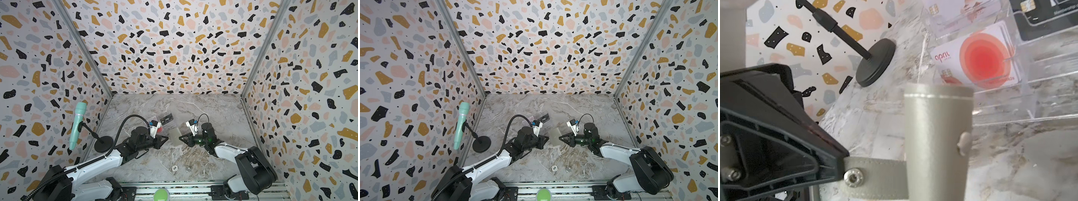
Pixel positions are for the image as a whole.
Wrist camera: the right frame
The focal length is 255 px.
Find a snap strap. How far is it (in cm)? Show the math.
Position in the image: (880, 179)
Edge pixels: (875, 200), (876, 159)
Span in pixels = √((876 − 875)² + (200 − 159)²) = 41 px
Real span ≈ 2.2 cm
Depth = focal length × real span ÷ span in pixels = 255 × 2.2 ÷ 41 = 13.7 cm
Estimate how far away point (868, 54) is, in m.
0.550
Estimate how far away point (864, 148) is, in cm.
42.8
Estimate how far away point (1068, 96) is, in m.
0.230
